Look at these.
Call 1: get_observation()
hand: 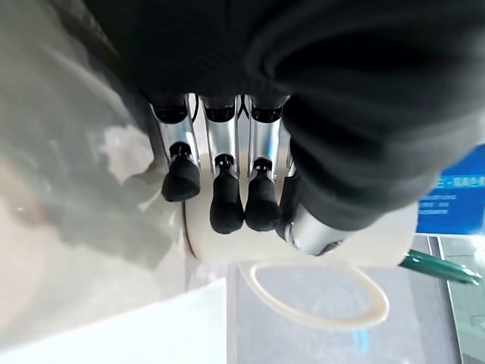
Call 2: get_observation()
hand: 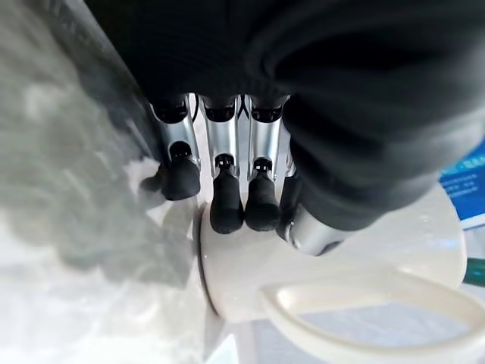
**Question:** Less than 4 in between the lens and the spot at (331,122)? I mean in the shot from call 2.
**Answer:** yes

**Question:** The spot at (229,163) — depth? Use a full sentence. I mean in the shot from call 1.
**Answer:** The distance between the lens and the spot at (229,163) is 5.9 in.

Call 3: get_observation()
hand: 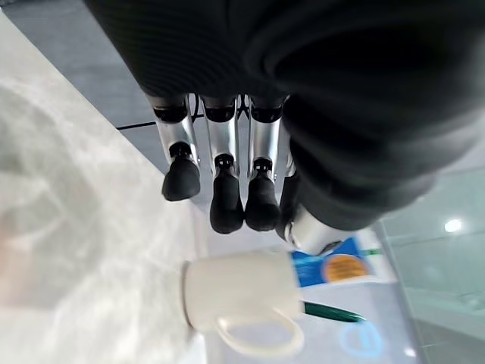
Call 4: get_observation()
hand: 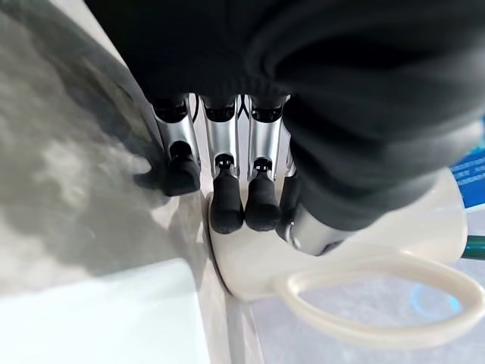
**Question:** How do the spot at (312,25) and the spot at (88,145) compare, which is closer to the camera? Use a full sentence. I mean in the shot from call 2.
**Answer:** Of the spot at (312,25) and the spot at (88,145), the camera is closer to the spot at (312,25).

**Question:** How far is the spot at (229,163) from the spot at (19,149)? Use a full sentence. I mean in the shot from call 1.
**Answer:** distance from the spot at (229,163) to the spot at (19,149) is roughly 4.0 in

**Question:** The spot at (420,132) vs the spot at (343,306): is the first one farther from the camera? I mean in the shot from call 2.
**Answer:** no

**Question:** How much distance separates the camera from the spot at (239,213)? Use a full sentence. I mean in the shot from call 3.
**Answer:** As far as I can tell, the spot at (239,213) is 5.5 in from the camera.

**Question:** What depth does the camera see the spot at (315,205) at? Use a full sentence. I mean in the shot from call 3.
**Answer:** The spot at (315,205) lies at roughly 3.4 in from the camera.

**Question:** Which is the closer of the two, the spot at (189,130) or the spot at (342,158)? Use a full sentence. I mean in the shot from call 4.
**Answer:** Depth-wise, of the spot at (189,130) and the spot at (342,158), the nearer is the spot at (342,158).

